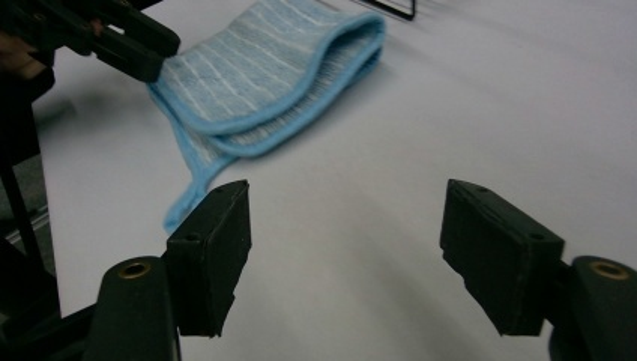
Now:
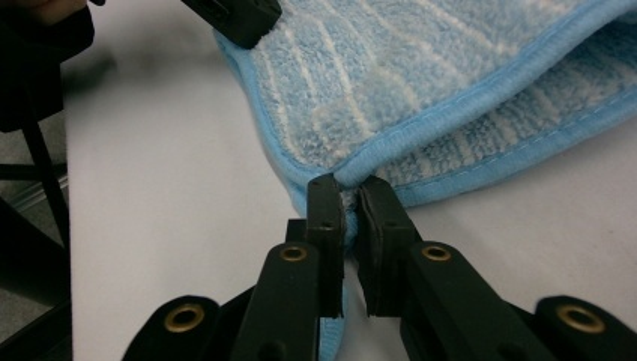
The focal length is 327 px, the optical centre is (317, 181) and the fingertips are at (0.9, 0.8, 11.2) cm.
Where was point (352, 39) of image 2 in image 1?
[230, 70]
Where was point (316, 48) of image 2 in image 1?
[211, 78]
